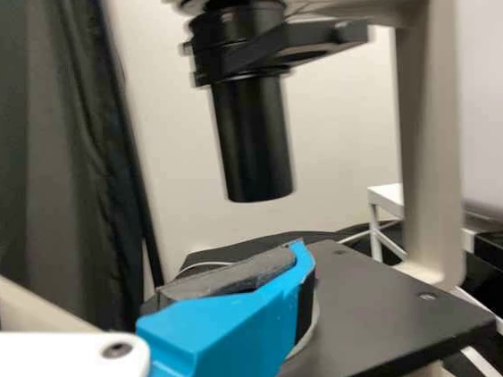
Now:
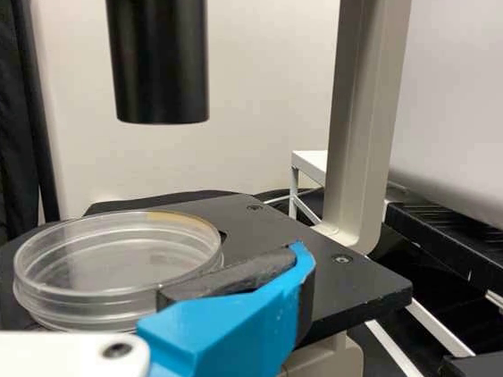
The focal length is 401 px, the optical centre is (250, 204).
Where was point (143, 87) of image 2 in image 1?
[244, 175]
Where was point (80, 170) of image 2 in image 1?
[176, 224]
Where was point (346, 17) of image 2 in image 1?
[403, 82]
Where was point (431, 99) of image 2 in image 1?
[501, 132]
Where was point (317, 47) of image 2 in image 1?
[382, 84]
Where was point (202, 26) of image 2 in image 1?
[284, 121]
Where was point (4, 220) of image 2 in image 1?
[117, 274]
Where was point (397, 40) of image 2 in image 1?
[453, 96]
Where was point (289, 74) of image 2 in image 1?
[356, 113]
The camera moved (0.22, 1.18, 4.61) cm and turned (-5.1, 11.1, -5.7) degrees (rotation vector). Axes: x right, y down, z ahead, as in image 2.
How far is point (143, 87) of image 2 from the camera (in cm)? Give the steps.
In image 1: (244, 175)
Lens distortion: small
Corrected for the turn = (244, 175) rotated by (5.1, -11.1, 5.7) degrees = (170, 133)
Parallax in y = 133 - 87 = 46 px
Pixels from centre = 133 - 204 = -71 px
Depth = (focal length · move down - pixels from centre · move ahead) / parallax = (401 · 1.18 - (-71) · 4.61) / 46 = (473.18 - (-327.31)) / 46 = 800.49 / 46 = 17.4 cm
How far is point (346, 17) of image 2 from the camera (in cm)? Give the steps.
In image 1: (403, 82)
Lens distortion: small
Corrected for the turn = (403, 82) rotated by (5.1, -11.1, 5.7) degrees = (335, 62)
Parallax in y = 62 - 17 = 45 px
Pixels from centre = 62 - 204 = -142 px
Depth = (focal length · move down - pixels from centre · move ahead) / parallax = (401 · 1.18 - (-142) · 4.61) / 45 = (473.18 - (-654.62)) / 45 = 1127.8 / 45 = 25.1 cm
